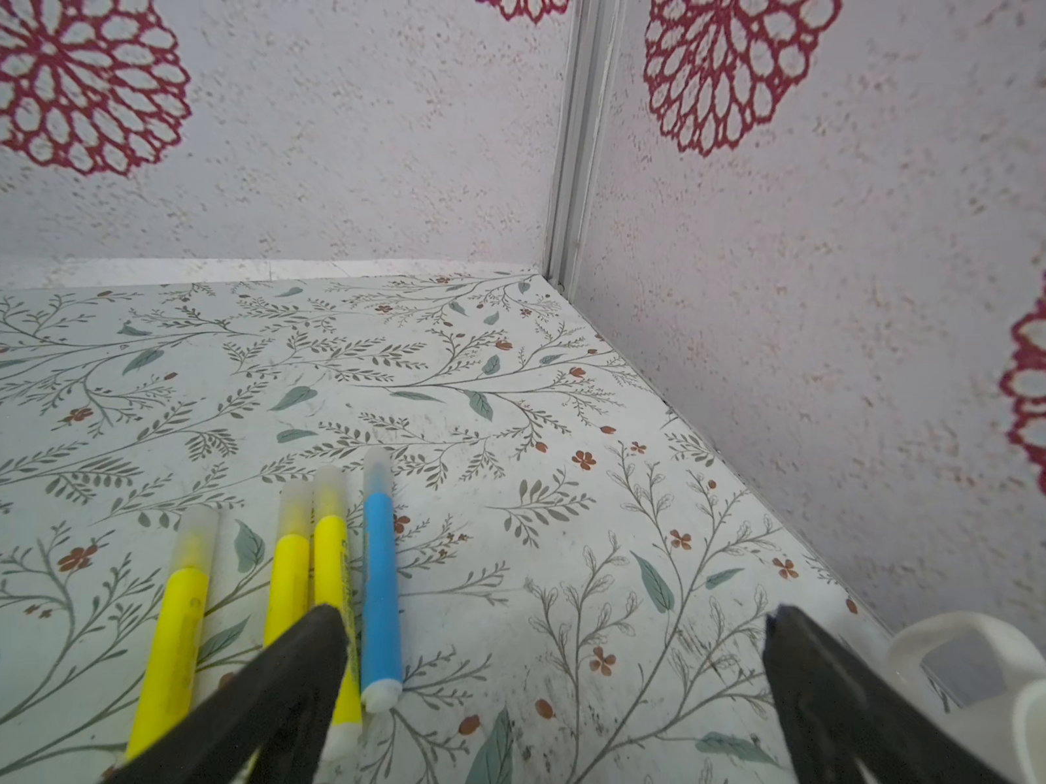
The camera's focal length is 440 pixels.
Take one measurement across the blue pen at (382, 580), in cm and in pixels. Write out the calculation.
Real size ≈ 13.4 cm
Opposite edges: (382, 447), (382, 712)
Size in the image = 712 - 447 = 265 px
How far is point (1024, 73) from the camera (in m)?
0.211
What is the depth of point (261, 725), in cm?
7.0
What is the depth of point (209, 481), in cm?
24.9
